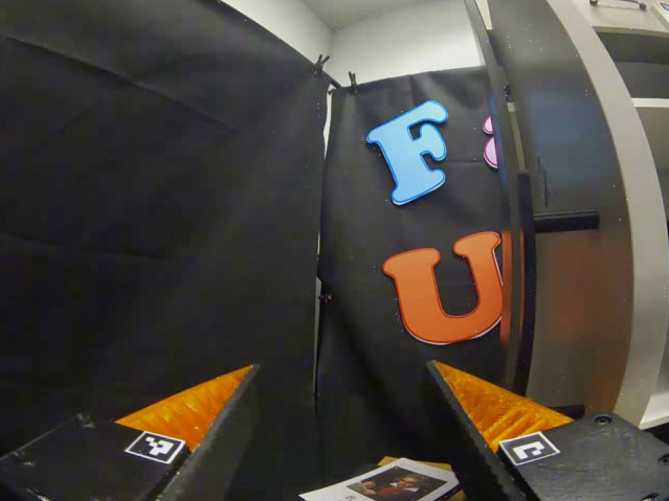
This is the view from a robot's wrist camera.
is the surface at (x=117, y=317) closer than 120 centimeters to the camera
Yes.

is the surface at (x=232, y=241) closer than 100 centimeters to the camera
Yes.

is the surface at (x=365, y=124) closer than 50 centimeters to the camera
No.

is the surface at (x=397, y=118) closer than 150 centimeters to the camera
Yes.

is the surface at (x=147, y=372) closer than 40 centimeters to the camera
No.

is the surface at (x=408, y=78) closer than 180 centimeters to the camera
Yes.

